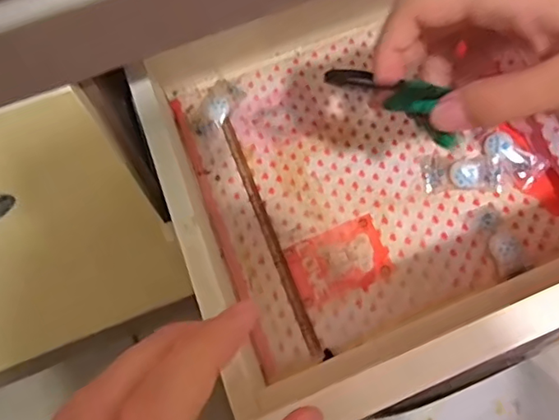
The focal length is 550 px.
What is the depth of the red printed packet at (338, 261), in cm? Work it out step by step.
Edges: (295, 284), (386, 247)
Real size ≈ 6.2 cm
Size in the image = sqrt((386 - 295)^2 + (284 - 247)^2) = 98 px
Depth = focal length * real size / size in the image = 550 * 6.2 / 98 = 34.8 cm
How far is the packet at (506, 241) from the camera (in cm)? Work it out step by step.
Edges: (483, 205), (517, 275)
Real size ≈ 4.9 cm
Size in the image = sqrt((517 - 483)^2 + (275 - 205)^2) = 78 px
Depth = focal length * real size / size in the image = 550 * 4.9 / 78 = 34.6 cm
